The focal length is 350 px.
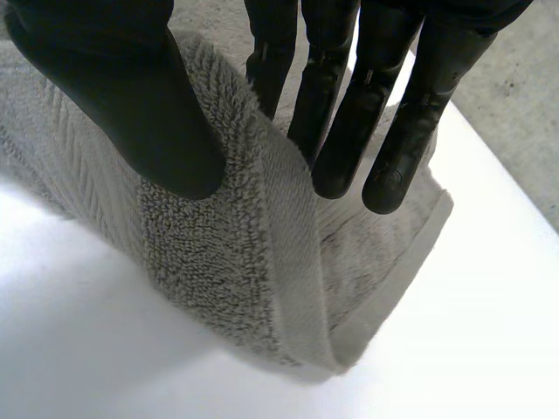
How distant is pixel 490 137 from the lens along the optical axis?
55.5 centimetres

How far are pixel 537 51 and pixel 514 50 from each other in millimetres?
28

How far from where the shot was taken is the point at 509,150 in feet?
1.772

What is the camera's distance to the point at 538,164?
1.701ft

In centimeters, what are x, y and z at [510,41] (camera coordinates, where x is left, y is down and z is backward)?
(-35.1, -24.8, -51.1)

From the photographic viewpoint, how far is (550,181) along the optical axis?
1.678 ft

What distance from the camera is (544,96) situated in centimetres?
49.7

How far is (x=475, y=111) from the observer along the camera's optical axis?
562 mm

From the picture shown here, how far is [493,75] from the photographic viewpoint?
1.755 ft

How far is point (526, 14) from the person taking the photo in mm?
493

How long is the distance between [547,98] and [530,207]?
16.0cm

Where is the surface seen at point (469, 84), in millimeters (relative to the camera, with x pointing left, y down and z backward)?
(-317, -201, -560)

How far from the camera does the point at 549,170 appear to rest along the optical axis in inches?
20.10

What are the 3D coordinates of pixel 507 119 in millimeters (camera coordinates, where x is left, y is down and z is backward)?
(-362, -137, -535)
